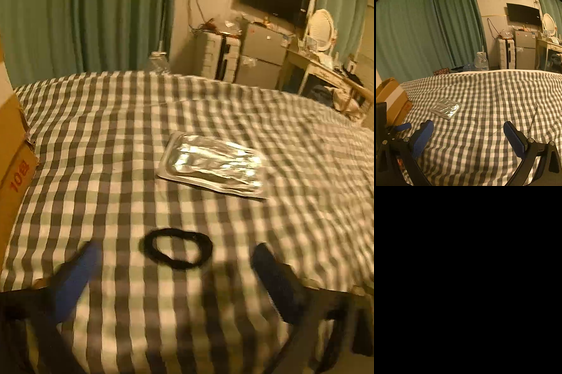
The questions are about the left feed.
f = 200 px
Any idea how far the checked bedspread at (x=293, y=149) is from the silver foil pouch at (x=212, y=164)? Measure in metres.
0.118
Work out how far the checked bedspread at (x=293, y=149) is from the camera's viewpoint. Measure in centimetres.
19.8
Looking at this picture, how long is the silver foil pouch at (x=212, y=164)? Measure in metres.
0.090
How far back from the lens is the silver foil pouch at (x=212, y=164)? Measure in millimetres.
160
